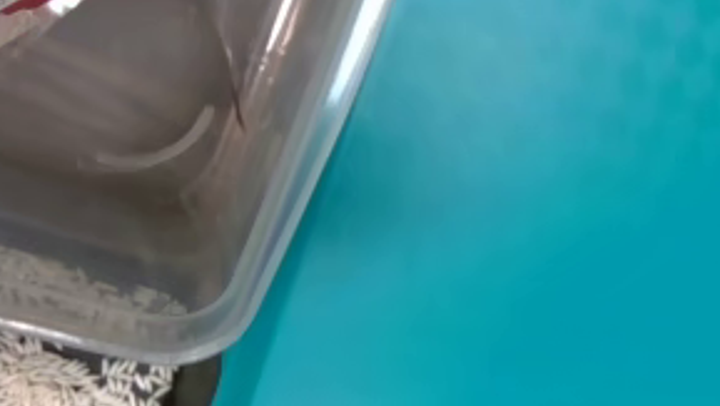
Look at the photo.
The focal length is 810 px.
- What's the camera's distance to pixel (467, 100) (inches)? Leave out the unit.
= 11.4
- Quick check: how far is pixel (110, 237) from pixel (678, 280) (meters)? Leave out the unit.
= 0.212
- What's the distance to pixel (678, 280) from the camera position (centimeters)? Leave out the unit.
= 31.6
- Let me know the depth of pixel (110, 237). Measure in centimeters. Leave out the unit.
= 26.8
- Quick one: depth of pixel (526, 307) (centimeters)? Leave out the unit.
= 31.0
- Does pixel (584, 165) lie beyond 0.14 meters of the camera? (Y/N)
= Y
